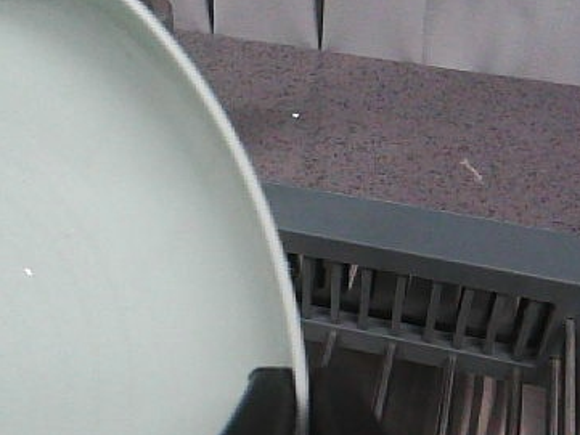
Is the surface at (x=153, y=145) located more distant from the camera compared to the surface at (x=386, y=34)?
no
More than 30 cm between the camera and the surface at (x=191, y=381)?
no
What distance separates the surface at (x=518, y=39) from the camera?
Looking through the camera, the surface at (x=518, y=39) is about 52.8 cm away.
